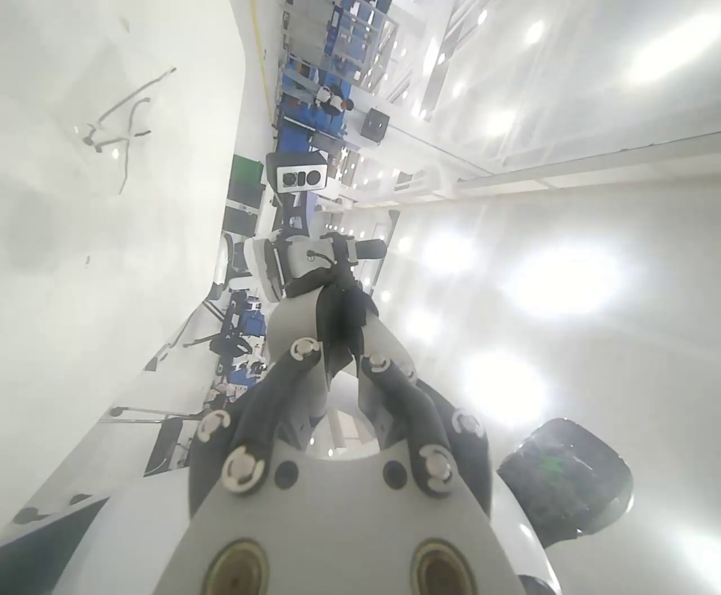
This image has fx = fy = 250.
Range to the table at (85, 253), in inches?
9.0 inches.
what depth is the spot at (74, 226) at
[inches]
8.3 inches.
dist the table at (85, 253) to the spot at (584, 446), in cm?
84.3 centimeters.
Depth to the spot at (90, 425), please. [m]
0.294 meters.
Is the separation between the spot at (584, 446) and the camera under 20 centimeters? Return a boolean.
False
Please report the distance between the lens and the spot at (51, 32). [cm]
16.0 centimeters.
